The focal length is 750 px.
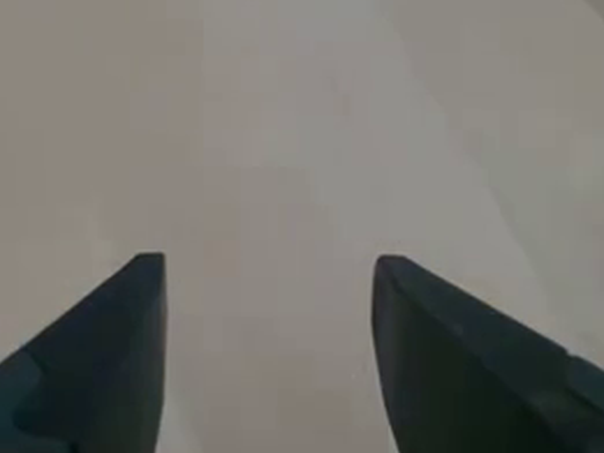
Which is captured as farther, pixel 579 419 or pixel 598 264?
pixel 598 264

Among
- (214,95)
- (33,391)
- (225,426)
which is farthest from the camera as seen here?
(214,95)

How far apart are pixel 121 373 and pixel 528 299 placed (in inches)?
5.28

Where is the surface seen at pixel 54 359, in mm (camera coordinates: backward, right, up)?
(-70, -24, -13)

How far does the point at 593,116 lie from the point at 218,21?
101 mm

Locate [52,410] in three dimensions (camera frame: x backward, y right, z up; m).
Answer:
(-0.061, -0.021, -0.015)

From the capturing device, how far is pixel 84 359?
7.0 centimetres

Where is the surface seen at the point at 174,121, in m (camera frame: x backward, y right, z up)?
(-0.201, -0.035, 0.029)

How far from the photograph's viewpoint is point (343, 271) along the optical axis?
19.0 cm

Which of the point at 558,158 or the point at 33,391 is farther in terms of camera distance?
the point at 558,158

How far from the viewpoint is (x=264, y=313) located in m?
0.188

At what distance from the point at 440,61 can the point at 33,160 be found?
11.4cm

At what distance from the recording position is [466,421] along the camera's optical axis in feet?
0.266

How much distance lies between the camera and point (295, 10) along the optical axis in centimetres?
20.7

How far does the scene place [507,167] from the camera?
0.194 metres

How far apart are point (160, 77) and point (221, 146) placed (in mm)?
28

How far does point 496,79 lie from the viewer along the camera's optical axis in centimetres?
19.9

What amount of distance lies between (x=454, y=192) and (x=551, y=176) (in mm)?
24

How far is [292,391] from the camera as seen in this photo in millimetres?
184

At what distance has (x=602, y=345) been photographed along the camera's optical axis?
0.600ft

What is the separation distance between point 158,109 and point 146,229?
0.112 feet

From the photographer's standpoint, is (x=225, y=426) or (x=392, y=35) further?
(x=392, y=35)

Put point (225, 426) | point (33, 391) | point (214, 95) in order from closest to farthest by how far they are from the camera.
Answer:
point (33, 391), point (225, 426), point (214, 95)
